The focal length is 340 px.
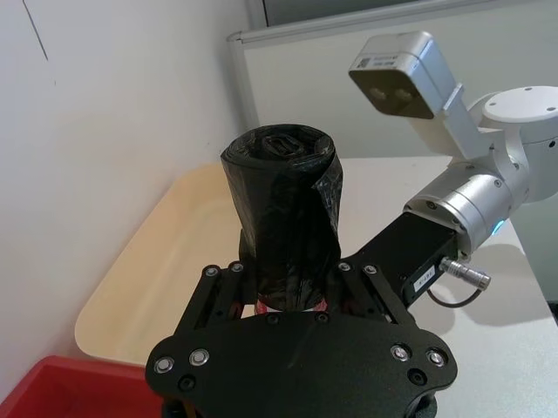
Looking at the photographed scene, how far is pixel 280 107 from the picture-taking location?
0.819 metres

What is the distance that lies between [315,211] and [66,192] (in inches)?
13.51

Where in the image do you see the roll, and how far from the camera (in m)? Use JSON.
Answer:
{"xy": [284, 209], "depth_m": 0.137}

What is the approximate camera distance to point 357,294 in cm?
14.2

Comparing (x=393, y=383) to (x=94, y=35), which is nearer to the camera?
(x=393, y=383)

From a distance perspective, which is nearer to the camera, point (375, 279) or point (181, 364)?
point (181, 364)

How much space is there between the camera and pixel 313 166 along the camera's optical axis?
5.08 inches

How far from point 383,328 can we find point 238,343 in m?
0.049

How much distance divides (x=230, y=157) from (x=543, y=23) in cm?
76.5

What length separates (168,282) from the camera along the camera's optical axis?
51.7 cm

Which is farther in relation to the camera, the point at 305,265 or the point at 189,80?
the point at 189,80

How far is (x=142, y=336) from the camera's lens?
1.458ft

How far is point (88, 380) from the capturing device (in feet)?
1.054

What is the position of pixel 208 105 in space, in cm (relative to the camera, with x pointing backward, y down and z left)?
(-71.0, -21.6, 14.4)

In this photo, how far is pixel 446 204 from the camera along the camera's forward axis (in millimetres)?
221

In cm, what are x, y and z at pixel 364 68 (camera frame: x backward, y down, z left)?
(-17.2, -7.1, -4.4)

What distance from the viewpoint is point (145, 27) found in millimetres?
493

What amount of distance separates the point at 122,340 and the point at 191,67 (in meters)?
0.473
